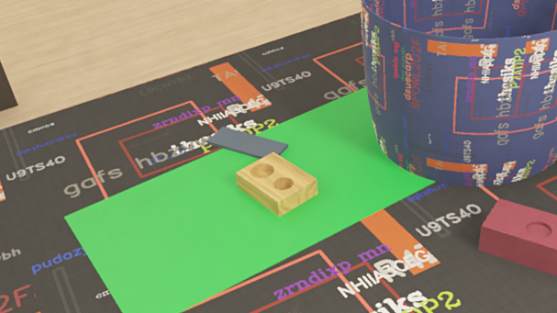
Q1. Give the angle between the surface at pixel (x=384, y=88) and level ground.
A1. 86°.

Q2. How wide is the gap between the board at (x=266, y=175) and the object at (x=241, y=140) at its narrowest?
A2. 0.7 centimeters.

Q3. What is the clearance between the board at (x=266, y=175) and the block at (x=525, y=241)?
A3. 17.3 centimeters.

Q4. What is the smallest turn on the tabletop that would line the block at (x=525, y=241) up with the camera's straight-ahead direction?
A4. 52°.

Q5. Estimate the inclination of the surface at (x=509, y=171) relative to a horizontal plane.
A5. 79°.

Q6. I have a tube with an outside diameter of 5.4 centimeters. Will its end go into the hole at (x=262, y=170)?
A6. No.

